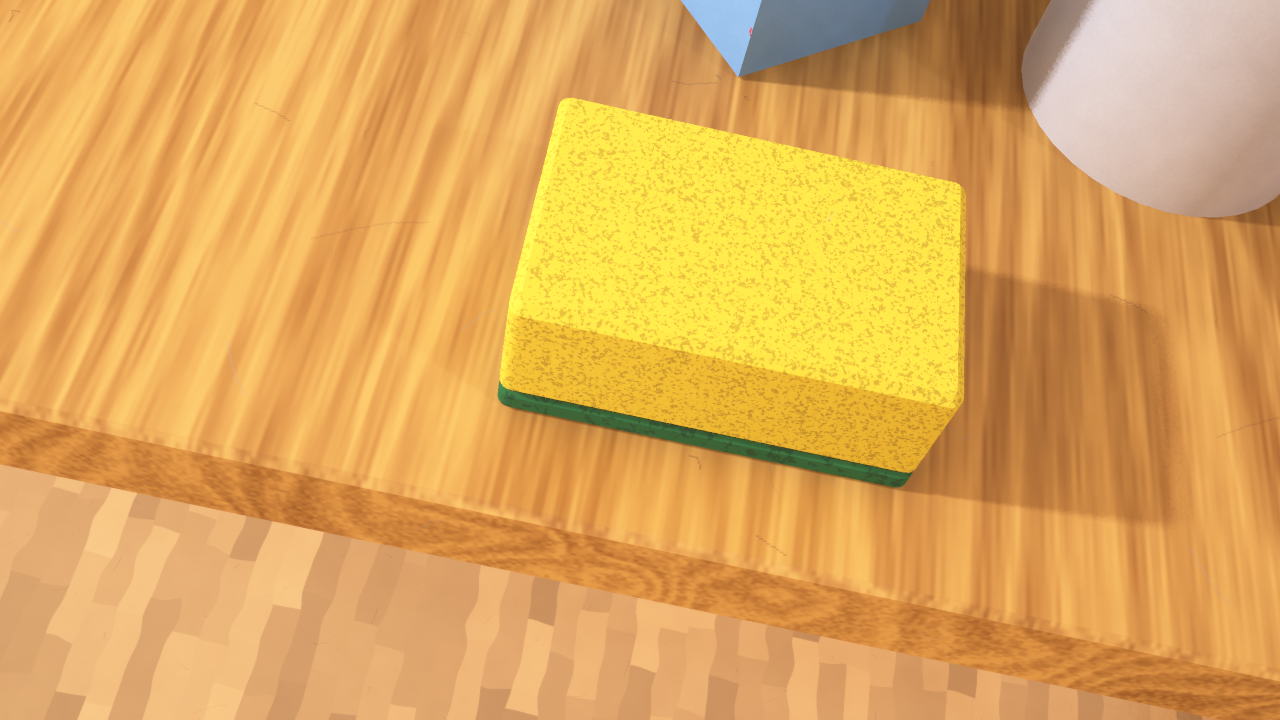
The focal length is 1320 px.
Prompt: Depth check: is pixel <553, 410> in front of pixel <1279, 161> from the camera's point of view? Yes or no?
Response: yes

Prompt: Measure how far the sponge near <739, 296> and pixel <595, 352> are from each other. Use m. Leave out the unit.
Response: 0.031

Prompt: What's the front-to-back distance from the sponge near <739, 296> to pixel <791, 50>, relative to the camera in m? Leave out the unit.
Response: 0.088

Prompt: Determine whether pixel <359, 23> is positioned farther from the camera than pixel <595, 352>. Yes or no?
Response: yes

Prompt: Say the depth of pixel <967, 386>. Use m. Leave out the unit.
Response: 0.307

